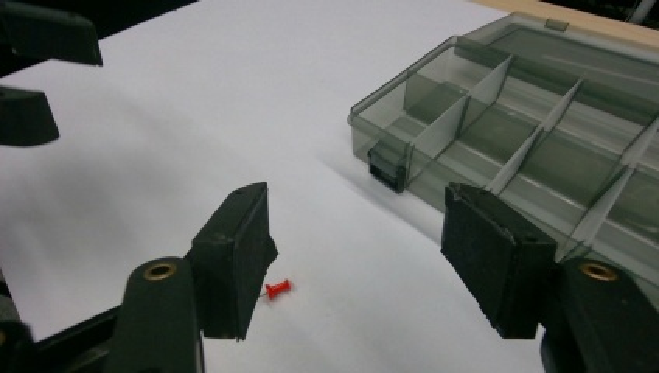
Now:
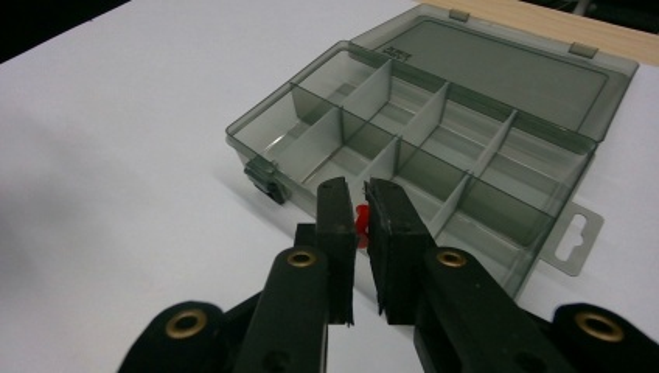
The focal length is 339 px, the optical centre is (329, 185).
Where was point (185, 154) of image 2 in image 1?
[286, 138]
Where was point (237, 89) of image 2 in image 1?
[331, 80]
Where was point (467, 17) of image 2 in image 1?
[565, 27]
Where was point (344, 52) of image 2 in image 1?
[453, 47]
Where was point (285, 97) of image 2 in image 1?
[401, 84]
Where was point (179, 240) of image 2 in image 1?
[291, 221]
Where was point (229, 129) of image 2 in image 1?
[354, 109]
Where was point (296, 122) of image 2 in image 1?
[400, 113]
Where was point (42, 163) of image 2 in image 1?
[136, 138]
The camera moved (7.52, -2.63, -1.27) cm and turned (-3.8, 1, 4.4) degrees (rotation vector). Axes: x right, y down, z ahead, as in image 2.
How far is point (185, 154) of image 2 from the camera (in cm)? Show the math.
Match in image 1: (286, 138)
Lens distortion: small
Without the rotation = (286, 138) rotated by (3.8, -1, -4.4) degrees = (275, 118)
Disparity in x = 275 − 185 = 90 px
Pixels from centre = 275 − 329 = -54 px
Depth = (focal length × move right − pixels from centre × move ahead) ÷ disparity = (339 × 7.52 − (-54) × (-1.27)) ÷ 90 = (2549.28 − 68.58) ÷ 90 = 2480.7 ÷ 90 = 27.6 cm
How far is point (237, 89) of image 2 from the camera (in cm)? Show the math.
Match in image 1: (331, 80)
Lens distortion: small
Without the rotation = (331, 80) rotated by (3.8, -1, -4.4) degrees = (316, 55)
Disparity in x = 316 − 237 = 79 px
Pixels from centre = 316 − 329 = -13 px
Depth = (focal length × move right − pixels from centre × move ahead) ÷ disparity = (339 × 7.52 − (-13) × (-1.27)) ÷ 79 = (2549.28 − 16.51) ÷ 79 = 2532.77 ÷ 79 = 32.1 cm
